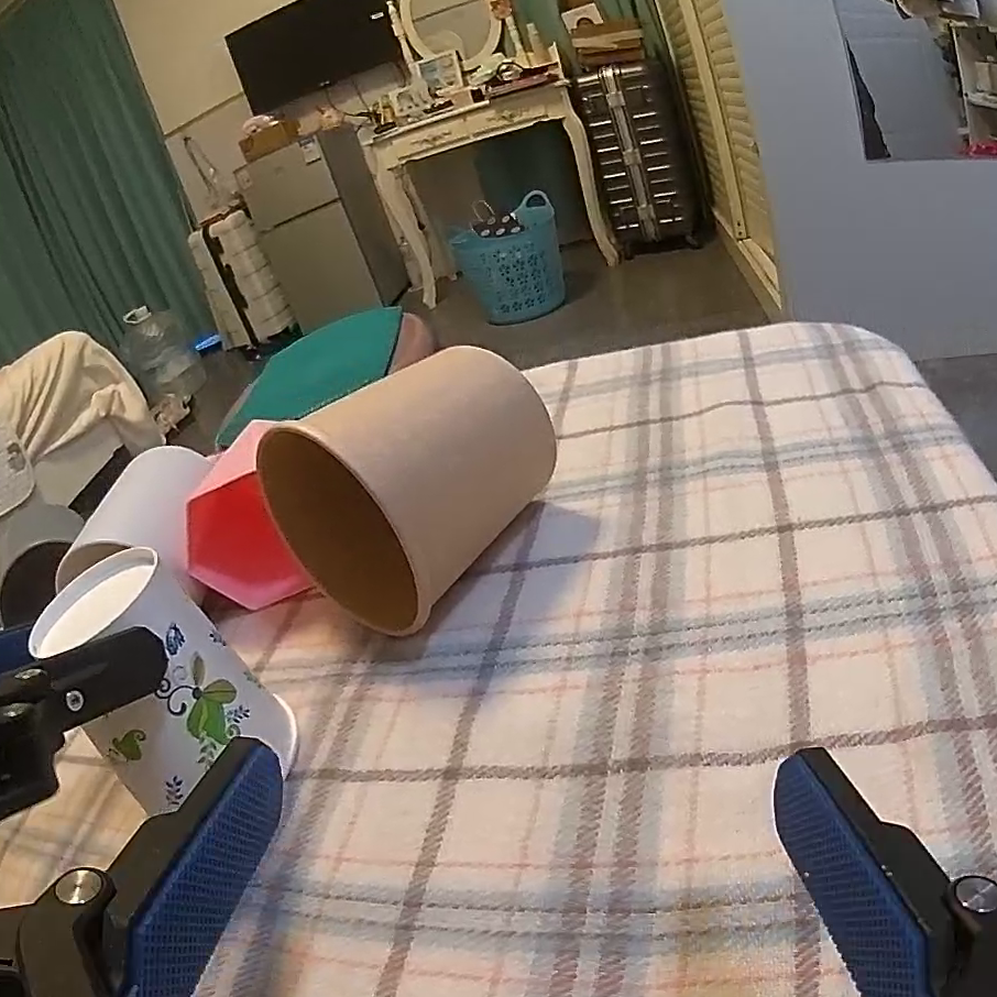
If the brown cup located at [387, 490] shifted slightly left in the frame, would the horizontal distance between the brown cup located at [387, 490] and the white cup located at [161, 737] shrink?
yes
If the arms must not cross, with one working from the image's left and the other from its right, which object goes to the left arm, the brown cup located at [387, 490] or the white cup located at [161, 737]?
the white cup
